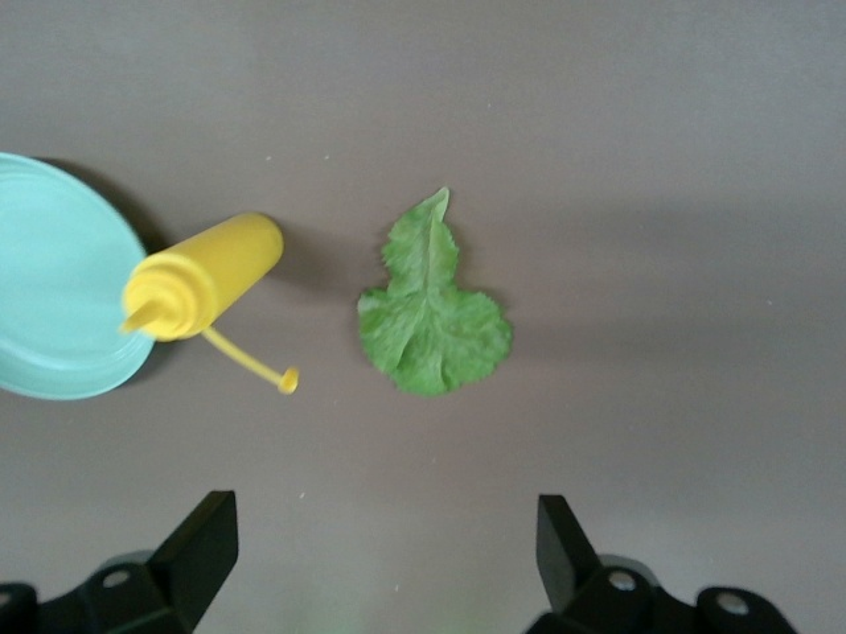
[request] If someone pokes the right side of the yellow squeeze bottle seen at (183,284) from the camera's perspective, does it slide farther or closer with respect to the green lettuce leaf?
[reply] Farther
[request] Would a depth camera at this viewpoint give the yellow squeeze bottle seen at (183,284) a greater depth reading than the green lettuce leaf?
[reply] No
[request] Would shifting the yellow squeeze bottle seen at (183,284) to the left, in the camera's view, reduce its clearance from the green lettuce leaf?
[reply] No
[request] Suppose someone pokes the mint green plate seen at (69,250) so it slides right in the picture; does it go away from the centre or toward the centre of the frame?
[reply] Toward the centre
[request] In a depth map where nearer surfaces are rendered brighter, which of the yellow squeeze bottle seen at (183,284) or the green lettuce leaf would appear brighter?
[reply] The yellow squeeze bottle
